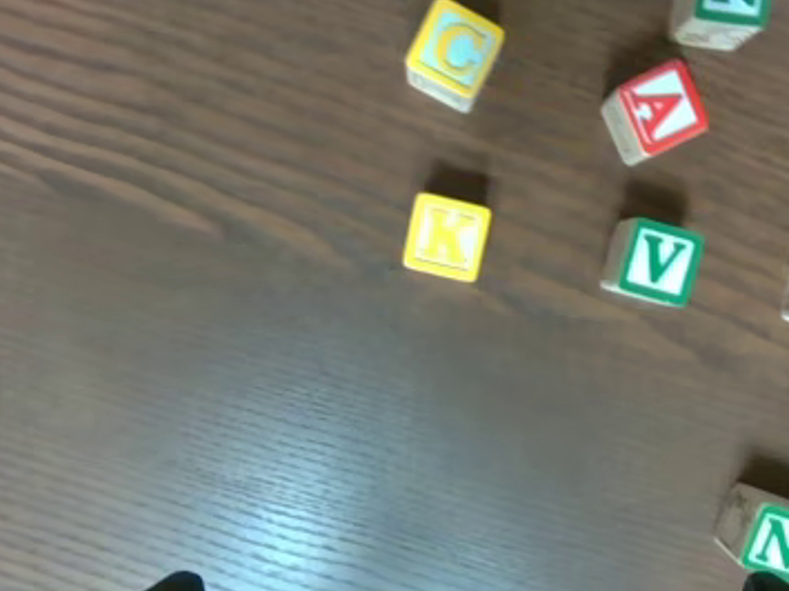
- width (the red-lettered cube at column 654, row 116): 3.7cm.
- the yellow block at column 447, row 236 aperture needed: 2.9cm.
